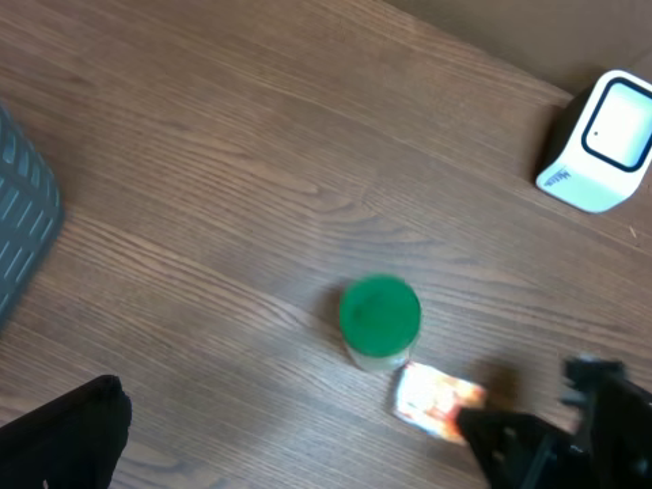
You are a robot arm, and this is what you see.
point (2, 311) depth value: 363 mm
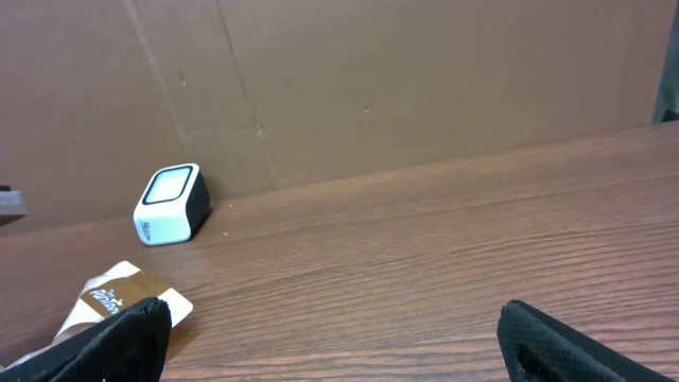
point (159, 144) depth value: 633 mm
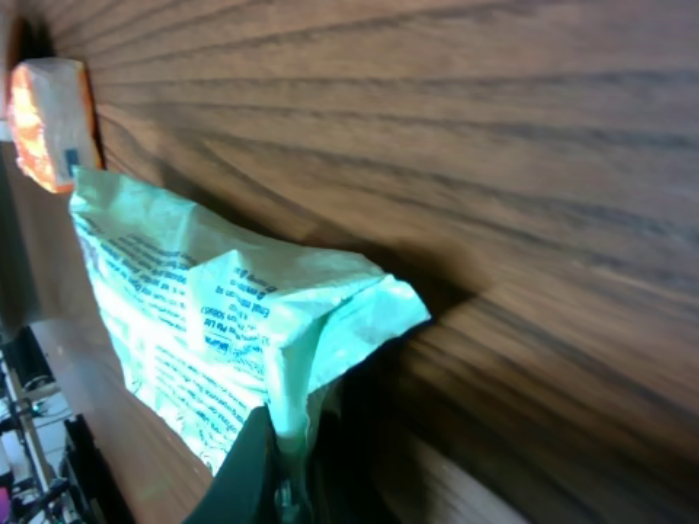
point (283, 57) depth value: 97 mm
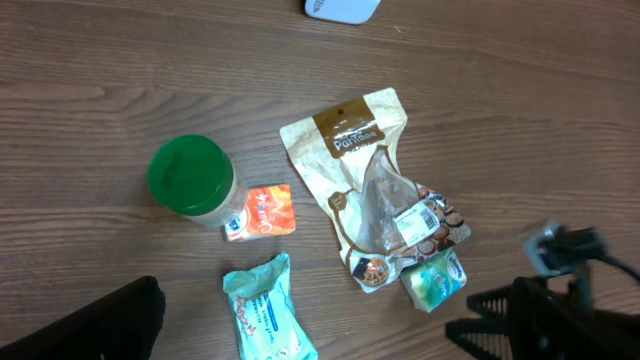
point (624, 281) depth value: 548 mm
